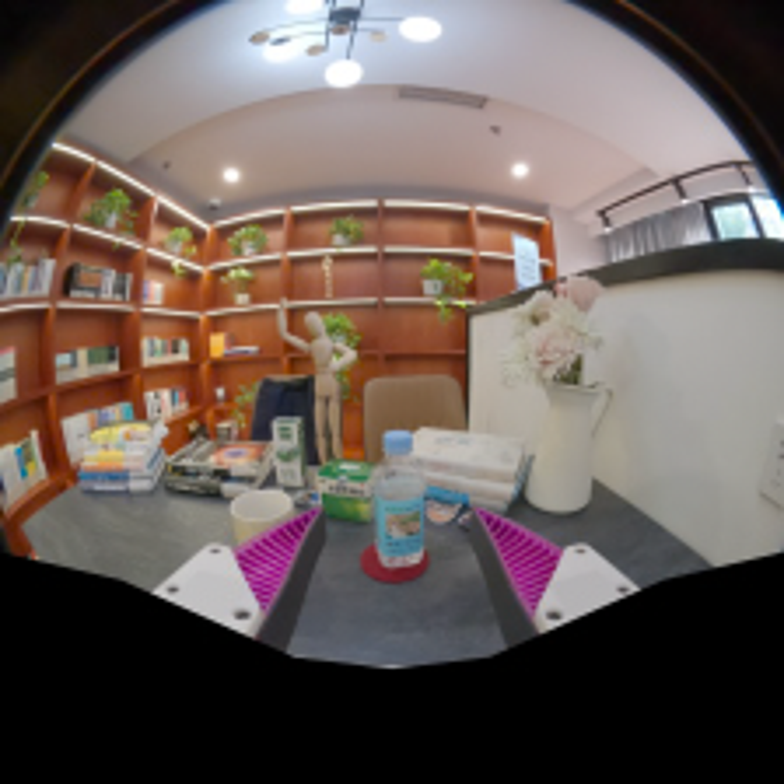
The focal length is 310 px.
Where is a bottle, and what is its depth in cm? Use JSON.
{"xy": [397, 484], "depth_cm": 30.2}
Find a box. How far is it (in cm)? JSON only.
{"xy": [344, 488], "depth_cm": 43.5}
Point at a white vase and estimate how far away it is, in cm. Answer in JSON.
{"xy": [561, 477], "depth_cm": 40.9}
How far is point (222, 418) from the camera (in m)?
2.691
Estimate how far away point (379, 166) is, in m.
1.891
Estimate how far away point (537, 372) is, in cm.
38.0
